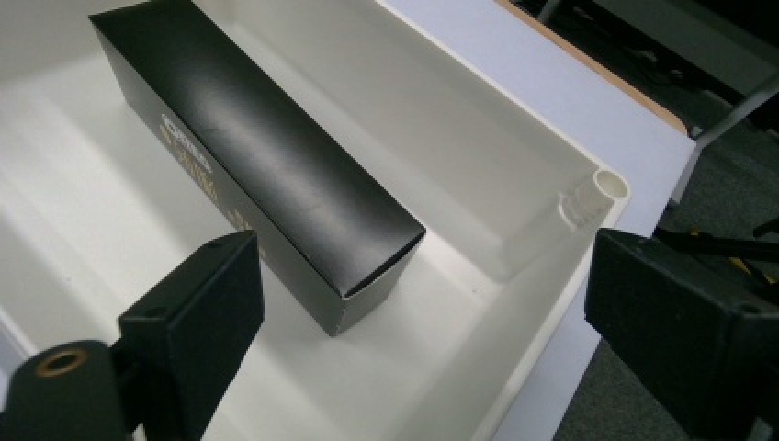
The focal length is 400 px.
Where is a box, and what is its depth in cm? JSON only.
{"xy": [267, 166], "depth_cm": 16.8}
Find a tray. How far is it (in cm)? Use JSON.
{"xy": [478, 120], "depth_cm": 21.1}
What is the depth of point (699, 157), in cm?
167.6
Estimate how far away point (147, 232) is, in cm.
19.8
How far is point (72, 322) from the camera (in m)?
0.166
